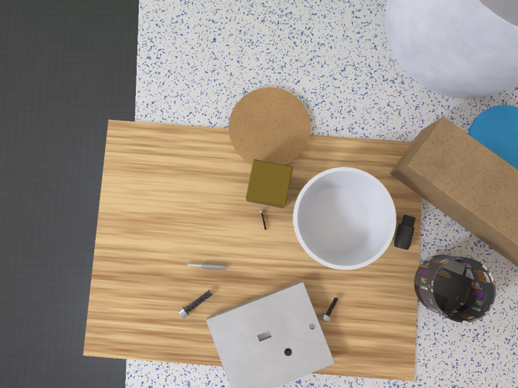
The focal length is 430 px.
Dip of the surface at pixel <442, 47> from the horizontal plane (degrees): 88 deg
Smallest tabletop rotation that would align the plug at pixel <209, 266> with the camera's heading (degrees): 87 deg
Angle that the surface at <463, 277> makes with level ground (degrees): 0 deg
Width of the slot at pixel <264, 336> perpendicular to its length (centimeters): 0.8 cm
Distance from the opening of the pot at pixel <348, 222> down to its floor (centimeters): 5.1 cm
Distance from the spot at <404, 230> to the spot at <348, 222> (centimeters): 6.6 cm
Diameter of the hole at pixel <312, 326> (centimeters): 0.7 cm
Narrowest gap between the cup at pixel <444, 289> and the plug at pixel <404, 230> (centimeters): 2.5 cm
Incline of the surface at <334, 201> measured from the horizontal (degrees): 0 deg
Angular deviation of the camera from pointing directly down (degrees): 5 deg
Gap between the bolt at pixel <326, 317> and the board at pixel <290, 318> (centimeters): 0.5 cm
